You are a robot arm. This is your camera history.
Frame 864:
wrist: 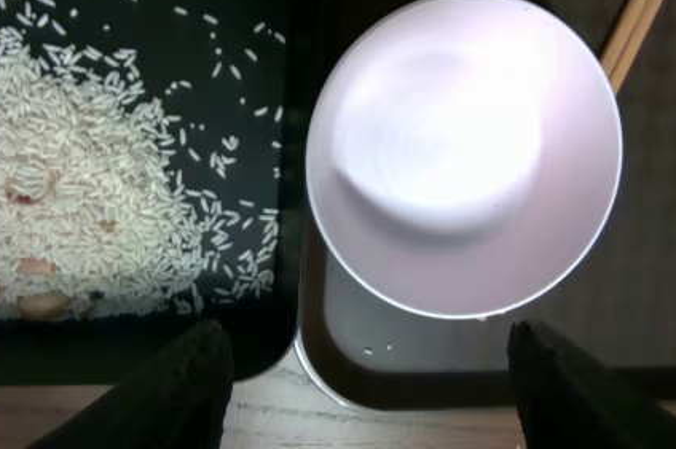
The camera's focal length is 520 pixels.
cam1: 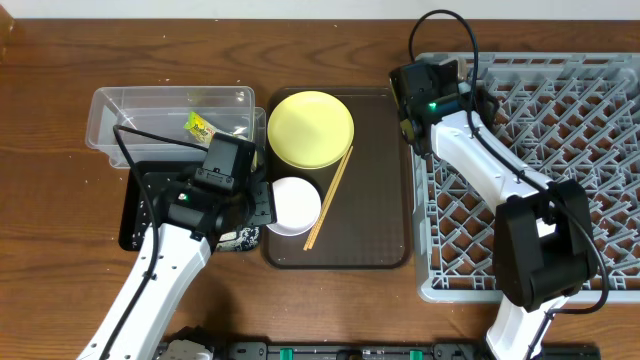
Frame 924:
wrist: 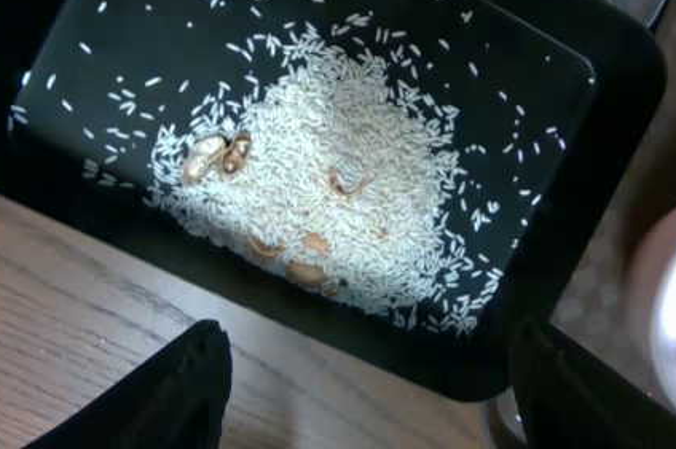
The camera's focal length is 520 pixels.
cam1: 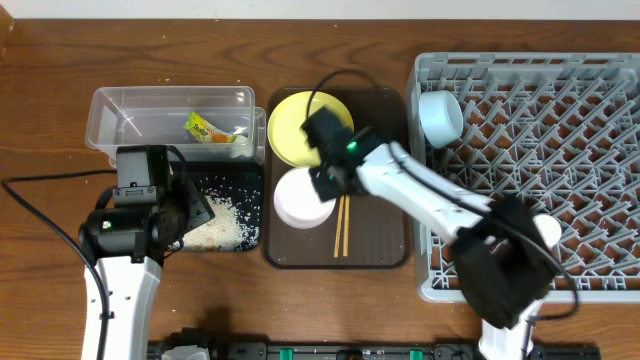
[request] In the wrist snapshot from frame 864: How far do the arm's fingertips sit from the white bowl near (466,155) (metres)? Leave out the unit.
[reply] 0.148
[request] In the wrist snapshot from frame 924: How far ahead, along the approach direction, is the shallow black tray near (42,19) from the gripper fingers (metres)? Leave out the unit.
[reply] 0.164
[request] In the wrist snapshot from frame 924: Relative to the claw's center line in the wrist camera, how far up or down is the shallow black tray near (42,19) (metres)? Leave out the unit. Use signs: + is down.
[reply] -0.029
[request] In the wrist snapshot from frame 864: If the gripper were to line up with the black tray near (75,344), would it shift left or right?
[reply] left
